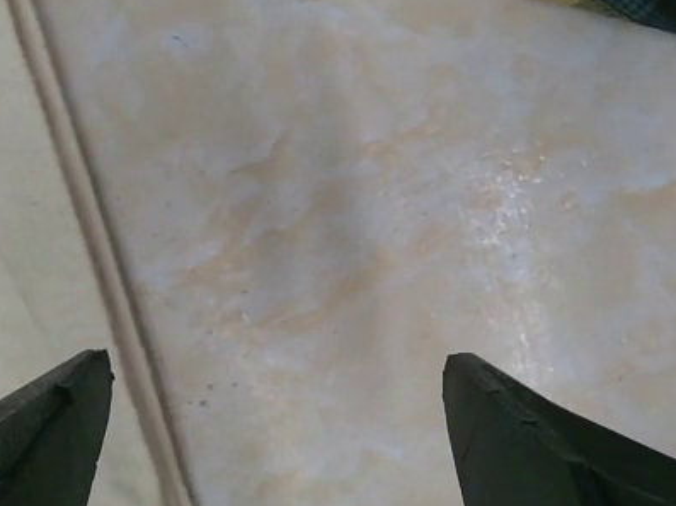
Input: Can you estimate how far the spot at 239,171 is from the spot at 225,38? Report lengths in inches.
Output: about 1.9 inches
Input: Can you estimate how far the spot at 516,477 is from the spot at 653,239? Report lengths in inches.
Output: about 7.1 inches
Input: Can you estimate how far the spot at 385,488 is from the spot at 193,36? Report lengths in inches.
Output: about 7.5 inches
